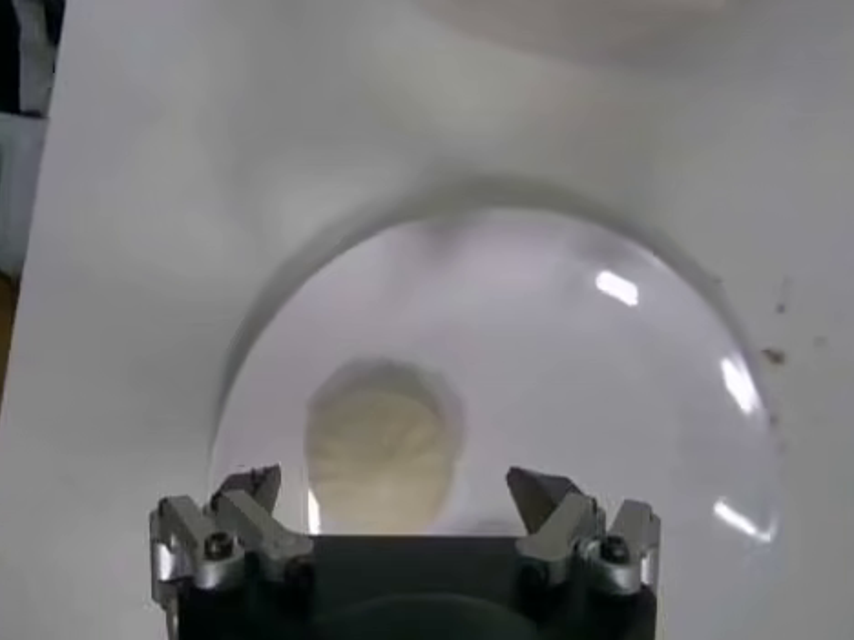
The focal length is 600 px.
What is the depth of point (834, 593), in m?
0.361
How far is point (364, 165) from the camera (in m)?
0.349
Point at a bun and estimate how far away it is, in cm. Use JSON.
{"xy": [384, 443], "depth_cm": 33.9}
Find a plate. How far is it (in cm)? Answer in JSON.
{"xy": [601, 402], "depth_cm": 34.9}
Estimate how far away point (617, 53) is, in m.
0.357
